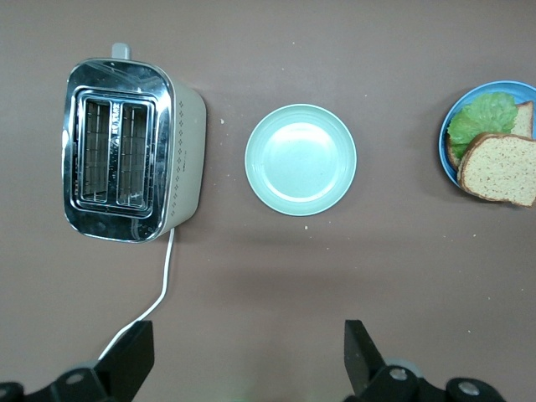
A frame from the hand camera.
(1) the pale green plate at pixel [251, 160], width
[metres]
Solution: 0.199 m
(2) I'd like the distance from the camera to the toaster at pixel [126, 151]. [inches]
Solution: 17.9 in
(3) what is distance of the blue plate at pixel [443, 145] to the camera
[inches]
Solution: 22.4 in
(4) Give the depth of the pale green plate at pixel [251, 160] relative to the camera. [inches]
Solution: 23.4 in
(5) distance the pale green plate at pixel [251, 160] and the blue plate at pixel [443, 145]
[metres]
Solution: 0.341 m
